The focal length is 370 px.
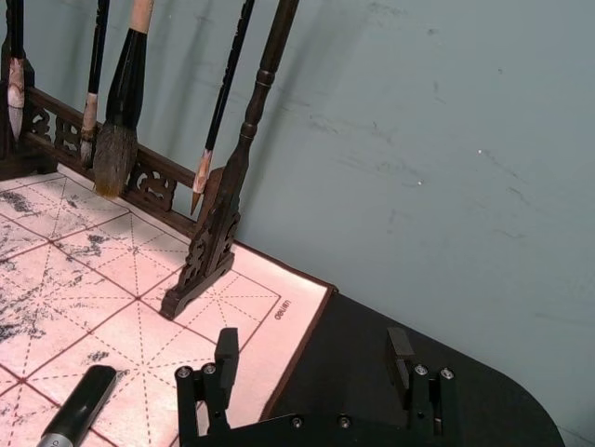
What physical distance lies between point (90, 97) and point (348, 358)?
0.318 meters

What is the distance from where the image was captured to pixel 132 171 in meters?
0.326

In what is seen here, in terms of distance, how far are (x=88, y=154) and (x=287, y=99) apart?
0.199 meters

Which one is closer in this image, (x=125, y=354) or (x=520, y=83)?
(x=125, y=354)

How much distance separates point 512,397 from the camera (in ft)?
1.143

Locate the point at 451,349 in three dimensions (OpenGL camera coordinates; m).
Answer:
(0.162, -0.132, -0.385)

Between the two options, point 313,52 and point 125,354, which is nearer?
point 125,354

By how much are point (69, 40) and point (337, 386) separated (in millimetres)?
496

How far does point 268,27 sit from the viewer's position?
1.198ft

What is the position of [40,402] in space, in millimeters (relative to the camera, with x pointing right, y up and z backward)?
(-153, -105, -214)

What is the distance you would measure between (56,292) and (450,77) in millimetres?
380

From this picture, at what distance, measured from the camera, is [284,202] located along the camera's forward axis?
1.344 feet

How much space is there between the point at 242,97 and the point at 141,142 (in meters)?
0.142

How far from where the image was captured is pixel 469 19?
313 millimetres

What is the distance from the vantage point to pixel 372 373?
0.319 metres

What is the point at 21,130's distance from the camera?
1.160 ft

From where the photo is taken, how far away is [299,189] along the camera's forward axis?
15.79 inches

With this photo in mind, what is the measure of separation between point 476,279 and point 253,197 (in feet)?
0.834

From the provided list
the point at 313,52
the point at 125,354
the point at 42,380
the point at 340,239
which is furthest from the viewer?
the point at 340,239

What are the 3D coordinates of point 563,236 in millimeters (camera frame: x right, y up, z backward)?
(249, -10, -339)

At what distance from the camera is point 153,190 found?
1.070 feet

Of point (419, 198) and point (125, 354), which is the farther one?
point (419, 198)

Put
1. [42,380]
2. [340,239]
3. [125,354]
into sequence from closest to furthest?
[42,380]
[125,354]
[340,239]
